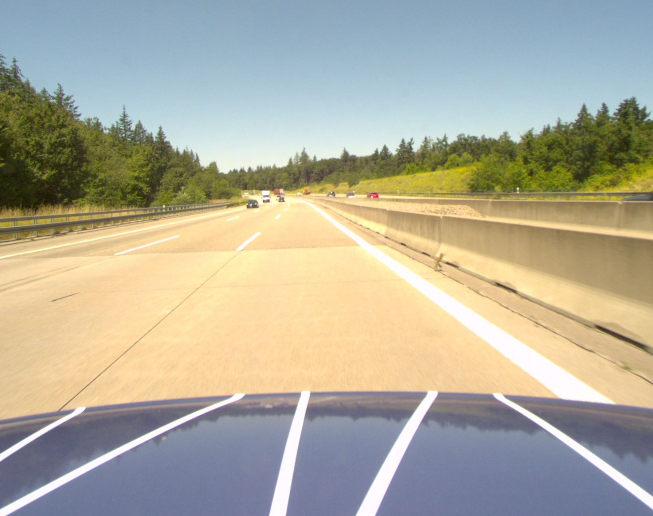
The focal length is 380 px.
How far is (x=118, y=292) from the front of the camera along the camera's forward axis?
7.15 m

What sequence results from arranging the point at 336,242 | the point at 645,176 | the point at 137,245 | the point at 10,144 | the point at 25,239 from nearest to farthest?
the point at 336,242, the point at 137,245, the point at 25,239, the point at 10,144, the point at 645,176

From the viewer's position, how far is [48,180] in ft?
96.5

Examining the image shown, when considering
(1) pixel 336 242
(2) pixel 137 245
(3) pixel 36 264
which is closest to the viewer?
(3) pixel 36 264

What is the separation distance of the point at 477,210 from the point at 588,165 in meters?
74.9

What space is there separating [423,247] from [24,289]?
29.9ft

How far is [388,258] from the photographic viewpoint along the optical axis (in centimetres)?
1043

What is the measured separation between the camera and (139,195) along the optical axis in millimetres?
57748

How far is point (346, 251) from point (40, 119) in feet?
116

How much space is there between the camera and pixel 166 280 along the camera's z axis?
8.07 metres

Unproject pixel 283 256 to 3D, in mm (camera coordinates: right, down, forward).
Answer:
(-1267, -71, 10886)

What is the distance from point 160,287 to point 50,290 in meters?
2.28

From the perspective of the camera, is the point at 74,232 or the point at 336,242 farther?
the point at 74,232

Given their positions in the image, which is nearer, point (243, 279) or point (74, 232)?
point (243, 279)

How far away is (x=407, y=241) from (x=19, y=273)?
1060 cm

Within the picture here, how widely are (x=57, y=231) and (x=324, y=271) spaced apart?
758 inches

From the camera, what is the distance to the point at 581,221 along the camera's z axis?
1014 centimetres

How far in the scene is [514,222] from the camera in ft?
43.3

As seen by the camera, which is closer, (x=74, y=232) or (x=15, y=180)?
(x=74, y=232)

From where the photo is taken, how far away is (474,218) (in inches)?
614

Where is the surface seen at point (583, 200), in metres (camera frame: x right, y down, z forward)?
(21.49, -4.96, 32.36)

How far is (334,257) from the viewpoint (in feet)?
35.6

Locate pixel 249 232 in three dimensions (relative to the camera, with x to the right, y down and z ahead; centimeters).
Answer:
(-384, -129, 1841)
